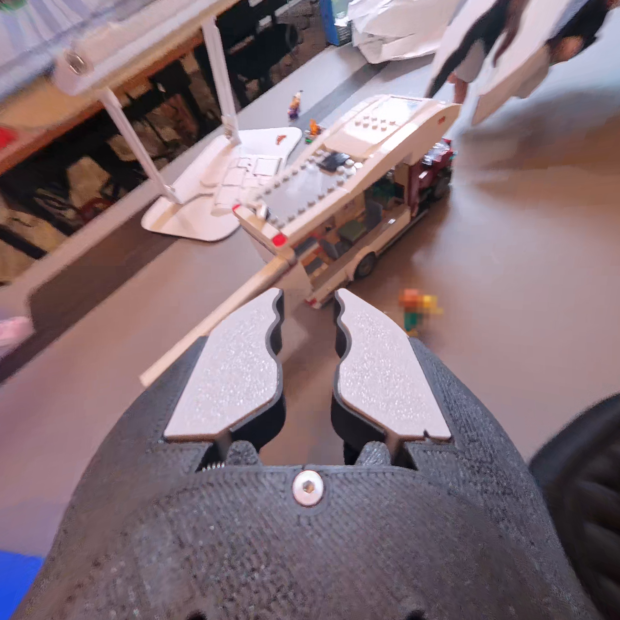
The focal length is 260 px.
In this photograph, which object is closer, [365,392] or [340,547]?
[340,547]

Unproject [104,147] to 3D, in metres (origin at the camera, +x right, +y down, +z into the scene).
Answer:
(-1.284, -1.017, 1.627)

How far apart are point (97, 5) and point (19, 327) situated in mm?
345

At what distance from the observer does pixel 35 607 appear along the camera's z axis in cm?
3.9

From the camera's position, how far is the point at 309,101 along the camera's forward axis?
420 millimetres

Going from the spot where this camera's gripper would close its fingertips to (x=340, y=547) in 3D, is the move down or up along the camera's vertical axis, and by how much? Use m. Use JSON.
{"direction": "down", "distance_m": 0.048}

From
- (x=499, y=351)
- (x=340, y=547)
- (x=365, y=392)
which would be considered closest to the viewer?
(x=340, y=547)

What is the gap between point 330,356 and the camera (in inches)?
7.67

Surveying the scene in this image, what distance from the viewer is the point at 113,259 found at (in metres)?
0.34

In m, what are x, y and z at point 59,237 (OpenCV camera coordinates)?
(-2.040, -0.589, 2.122)

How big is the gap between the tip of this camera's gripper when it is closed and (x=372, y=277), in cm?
9.3

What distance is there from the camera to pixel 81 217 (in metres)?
1.50

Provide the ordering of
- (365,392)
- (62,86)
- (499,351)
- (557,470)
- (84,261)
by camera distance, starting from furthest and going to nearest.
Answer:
(84,261) > (62,86) > (499,351) > (557,470) > (365,392)

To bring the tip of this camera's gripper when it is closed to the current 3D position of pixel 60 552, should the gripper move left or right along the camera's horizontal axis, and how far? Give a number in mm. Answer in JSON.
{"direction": "left", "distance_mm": 42}

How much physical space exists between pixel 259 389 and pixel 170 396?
0.080ft

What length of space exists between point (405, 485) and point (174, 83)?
1759 mm

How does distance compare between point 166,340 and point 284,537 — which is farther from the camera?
point 166,340

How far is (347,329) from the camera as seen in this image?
0.10 m

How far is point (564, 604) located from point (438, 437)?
28mm

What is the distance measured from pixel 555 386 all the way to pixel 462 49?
0.935 ft

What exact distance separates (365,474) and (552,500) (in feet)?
0.41

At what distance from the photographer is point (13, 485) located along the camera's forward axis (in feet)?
0.70

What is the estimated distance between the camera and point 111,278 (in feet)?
1.06

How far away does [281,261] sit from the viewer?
15.7 cm

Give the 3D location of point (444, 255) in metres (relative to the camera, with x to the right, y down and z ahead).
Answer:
(0.109, -0.044, 0.210)

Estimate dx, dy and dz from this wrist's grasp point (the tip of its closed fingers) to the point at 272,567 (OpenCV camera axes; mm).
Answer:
(-5, 49, -104)

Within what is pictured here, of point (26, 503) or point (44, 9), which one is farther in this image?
point (26, 503)
